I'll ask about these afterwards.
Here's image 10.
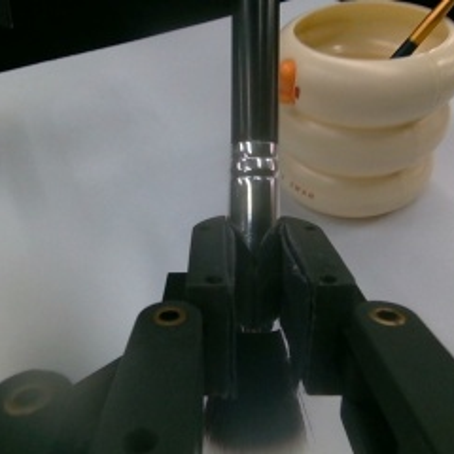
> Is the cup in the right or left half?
right
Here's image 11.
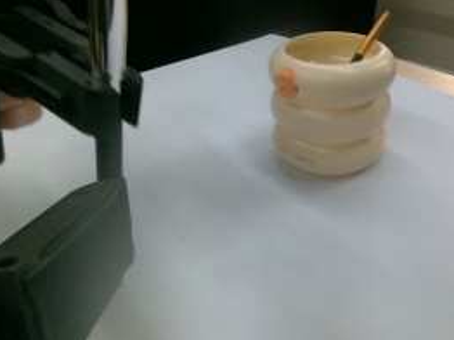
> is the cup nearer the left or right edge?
right
